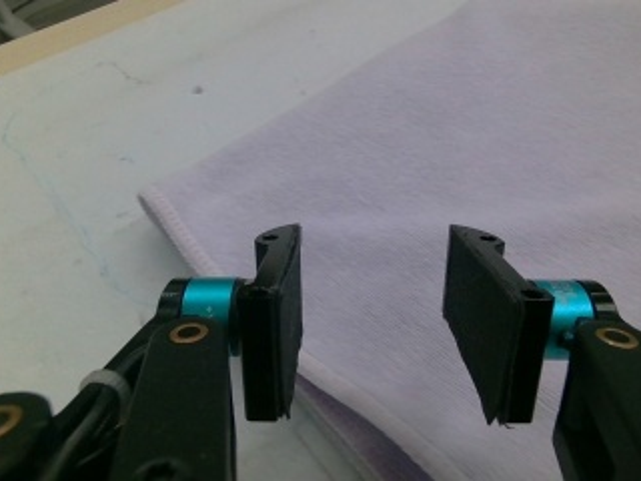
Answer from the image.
Less than 9 cm between the lens and the spot at x=345, y=323? Answer yes or no. No
Less than 20 cm between the lens and the spot at x=263, y=349? Answer yes or no. Yes
Less than 20 cm between the lens and the spot at x=269, y=25? Answer yes or no. No
Less than 20 cm between the lens and the spot at x=593, y=345? Answer yes or no. Yes
Less than 8 cm between the lens and the spot at x=53, y=261? Answer yes or no. No
Less than 10 cm between the lens and the spot at x=637, y=351? Answer yes or no. Yes
How far from the camera would you say the spot at x=105, y=67 is? 25.9 cm
How far is the spot at x=53, y=261 from the spot at x=637, y=351? 19.5 cm
